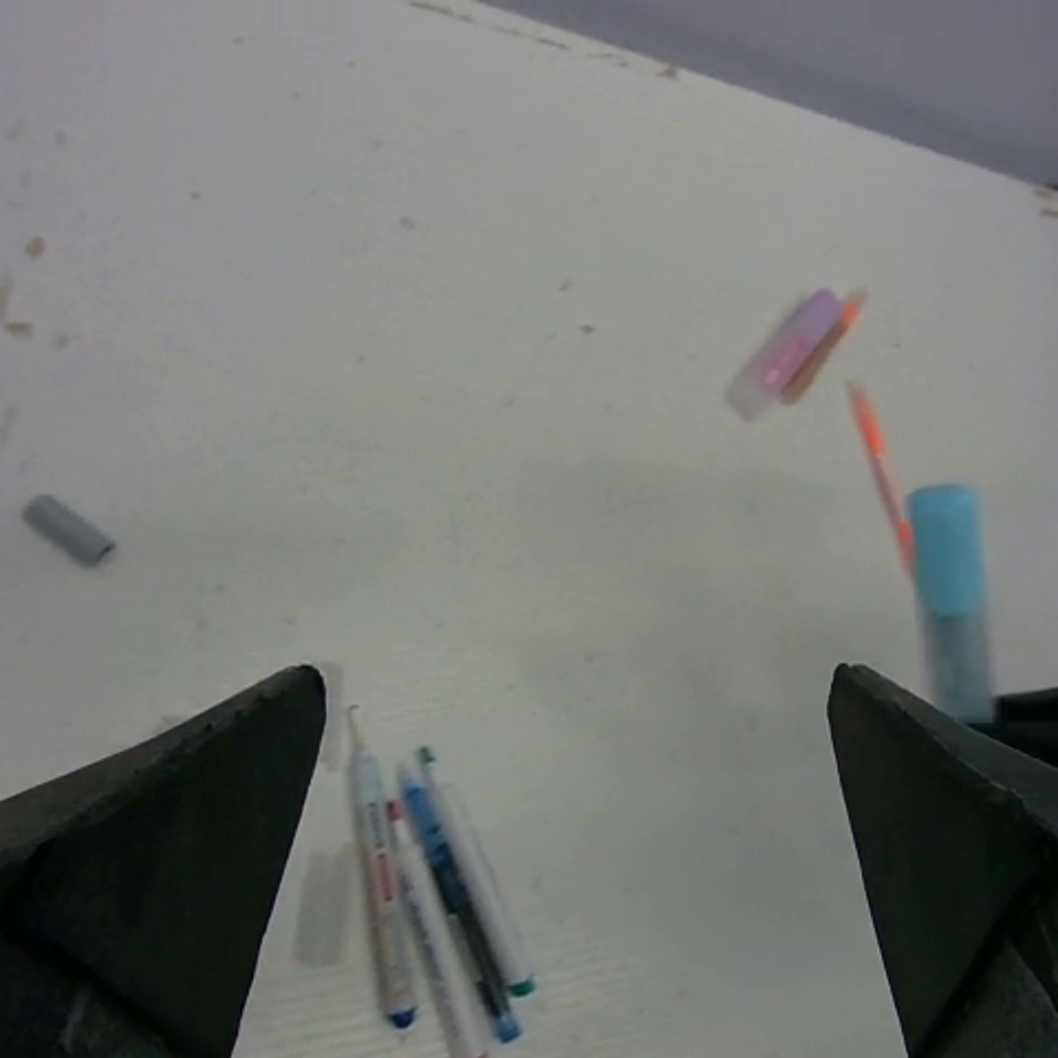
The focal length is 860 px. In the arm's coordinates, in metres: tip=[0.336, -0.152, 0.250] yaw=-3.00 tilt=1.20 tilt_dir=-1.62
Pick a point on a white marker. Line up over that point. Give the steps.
White marker: at (366, 783)
Where the gripper would land: (346, 753)
Gap right in the image ≈ 0.008 m
Gap up in the image ≈ -0.012 m
Image right, in the arm's axes = (cos(yaw), sin(yaw)) = (cos(-3.00), sin(-3.00)) = (-0.990, -0.141)
Image up, in the arm's axes = (-sin(yaw), cos(yaw)) = (0.141, -0.990)
Move = gap right × image right + gap up × image up = 0.008 × (-0.990, -0.141) + (-0.012) × (0.141, -0.990) = (-0.010, 0.011) m
New position = tip + move = (0.336, -0.152) + (-0.010, 0.011) = (0.326, -0.141) m
Distance to move = √((-0.010)² + 0.011²) = 0.015 m
Lined up already (within 0.02 m)? 0.015 < 0.02, so yes
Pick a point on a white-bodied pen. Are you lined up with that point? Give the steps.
White-bodied pen: at (503, 937)
Where the gripper would land: (346, 753)
Gap right in the image ≈ 0.069 m
Gap up in the image ≈ -0.074 m
Image right, in the arm's axes = (cos(yaw), sin(yaw)) = (cos(-3.00), sin(-3.00)) = (-0.990, -0.141)
Image up, in the arm's axes = (-sin(yaw), cos(yaw)) = (0.141, -0.990)
Move = gap right × image right + gap up × image up = 0.069 × (-0.990, -0.141) + (-0.074) × (0.141, -0.990) = (-0.079, 0.064) m
New position = tip + move = (0.336, -0.152) + (-0.079, 0.064) = (0.257, -0.088) m
Distance to move = √((-0.079)² + 0.064²) = 0.102 m
Lined up (within 0.02 m)? 0.102 ≥ 0.02, so no
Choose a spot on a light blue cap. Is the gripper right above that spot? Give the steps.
Light blue cap: at (944, 512)
Where the gripper would land: (346, 753)
Gap right in the image ≈ 0.164 m
Gap up in the image ≈ 0.077 m
Image right, in the arm's axes = (cos(yaw), sin(yaw)) = (cos(-3.00), sin(-3.00)) = (-0.990, -0.141)
Image up, in the arm's axes = (-sin(yaw), cos(yaw)) = (0.141, -0.990)
Move = gap right × image right + gap up × image up = 0.164 × (-0.990, -0.141) + 0.077 × (0.141, -0.990) = (-0.152, -0.099) m
New position = tip + move = (0.336, -0.152) + (-0.152, -0.099) = (0.184, -0.251) m
Distance to move = √((-0.152)² + (-0.099)²) = 0.181 m
Lined up (within 0.02 m)? 0.181 ≥ 0.02, so no
